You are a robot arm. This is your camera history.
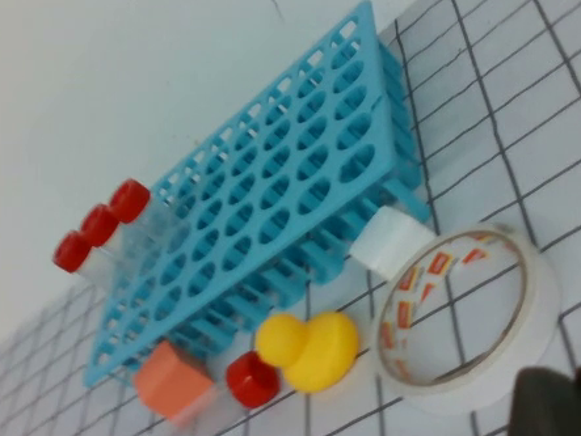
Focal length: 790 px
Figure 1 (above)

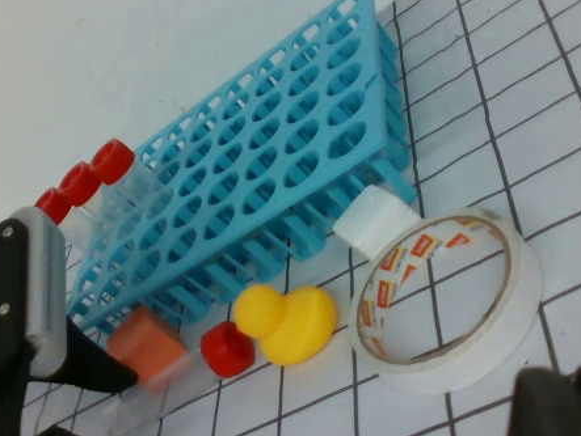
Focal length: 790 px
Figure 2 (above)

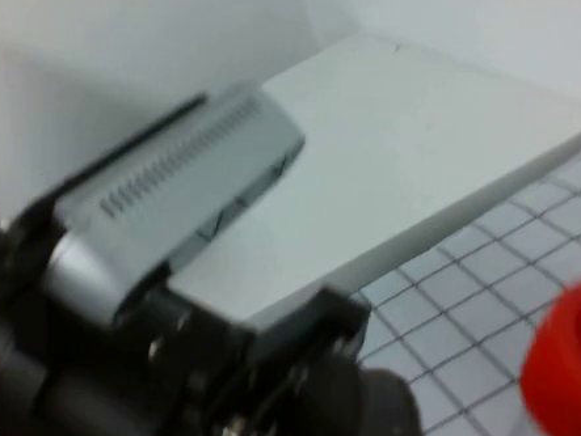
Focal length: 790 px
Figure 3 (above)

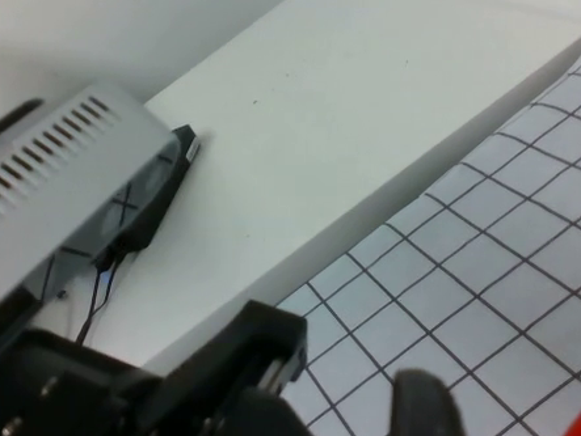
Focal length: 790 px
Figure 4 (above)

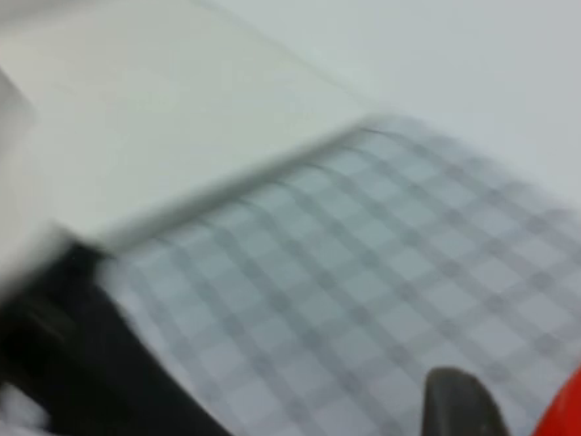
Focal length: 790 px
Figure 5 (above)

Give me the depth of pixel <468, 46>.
The depth is 0.631 m.
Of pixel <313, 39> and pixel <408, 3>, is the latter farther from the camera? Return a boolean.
false
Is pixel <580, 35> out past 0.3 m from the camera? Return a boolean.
true
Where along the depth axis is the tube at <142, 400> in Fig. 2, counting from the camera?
It's about 0.488 m away.
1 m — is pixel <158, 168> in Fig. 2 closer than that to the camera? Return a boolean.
true
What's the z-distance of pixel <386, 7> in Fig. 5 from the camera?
About 0.707 m from the camera.
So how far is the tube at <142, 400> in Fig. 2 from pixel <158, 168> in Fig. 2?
The distance is about 0.190 m.
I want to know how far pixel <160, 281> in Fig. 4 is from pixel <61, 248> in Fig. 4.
Around 0.624 m.
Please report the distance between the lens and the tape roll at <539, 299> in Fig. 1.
The tape roll at <539, 299> in Fig. 1 sits about 0.334 m away.
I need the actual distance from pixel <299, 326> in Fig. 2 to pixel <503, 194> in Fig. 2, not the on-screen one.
Around 0.119 m.
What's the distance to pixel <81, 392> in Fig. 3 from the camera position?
0.216 m from the camera.
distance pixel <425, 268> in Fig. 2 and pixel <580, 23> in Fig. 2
~0.166 m
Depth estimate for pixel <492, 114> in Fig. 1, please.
The depth is 0.454 m.
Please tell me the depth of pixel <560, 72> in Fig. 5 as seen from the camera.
Its depth is about 0.557 m.
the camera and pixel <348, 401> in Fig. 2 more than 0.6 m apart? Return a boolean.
false
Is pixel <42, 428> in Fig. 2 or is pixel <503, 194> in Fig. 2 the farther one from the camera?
Pixel <42, 428> in Fig. 2 sits farther back.
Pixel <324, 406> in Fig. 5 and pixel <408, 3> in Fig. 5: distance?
0.357 m or so.
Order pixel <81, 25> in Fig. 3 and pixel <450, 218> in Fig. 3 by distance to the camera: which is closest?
pixel <450, 218> in Fig. 3
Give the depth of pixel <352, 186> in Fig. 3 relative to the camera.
Roughly 0.863 m.
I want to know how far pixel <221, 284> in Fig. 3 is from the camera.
It's about 0.803 m away.
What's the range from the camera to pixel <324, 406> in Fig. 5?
0.497 m from the camera.
